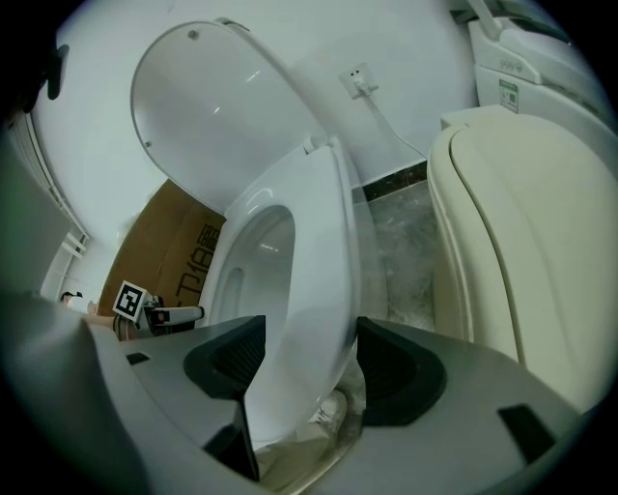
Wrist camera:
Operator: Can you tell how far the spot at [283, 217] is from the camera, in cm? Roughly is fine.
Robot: 29 cm.
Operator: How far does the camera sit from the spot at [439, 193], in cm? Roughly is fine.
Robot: 10 cm.
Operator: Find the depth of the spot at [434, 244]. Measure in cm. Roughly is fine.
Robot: 39 cm.
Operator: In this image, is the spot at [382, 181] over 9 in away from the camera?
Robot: Yep.
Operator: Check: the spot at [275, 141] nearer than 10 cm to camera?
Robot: Nope.
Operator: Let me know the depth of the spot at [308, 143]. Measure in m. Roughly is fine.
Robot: 0.22 m.
